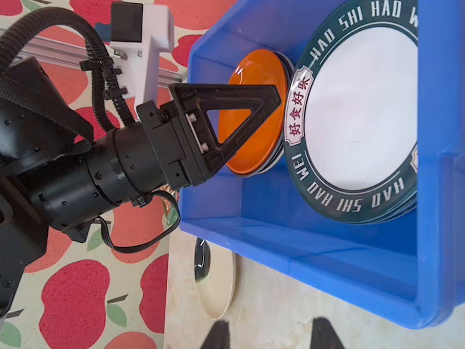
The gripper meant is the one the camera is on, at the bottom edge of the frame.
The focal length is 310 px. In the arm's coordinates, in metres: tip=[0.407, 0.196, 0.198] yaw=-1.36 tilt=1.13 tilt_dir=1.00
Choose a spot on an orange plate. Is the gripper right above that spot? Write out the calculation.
Orange plate: pixel (259, 69)
Going straight down, the gripper lands at: (426, 301)
Offset right in the picture ≈ -0.216 m
Offset up in the picture ≈ 0.219 m
Picture right, in the arm's axes = (cos(yaw), sin(yaw)) = (cos(-1.36), sin(-1.36)) = (0.209, -0.978)
Picture up, in the arm's axes = (-sin(yaw), cos(yaw)) = (0.978, 0.209)
Move = offset right × picture right + offset up × picture up = -0.216 × (0.209, -0.978) + 0.219 × (0.978, 0.209) = (0.169, 0.257) m
Target = tip + move = (0.407, 0.196) + (0.169, 0.257) = (0.576, 0.453) m
Distance to move = √(0.169² + 0.257²) = 0.308 m
Lined up (within 0.02 m)? 0.308 ≥ 0.02, so no
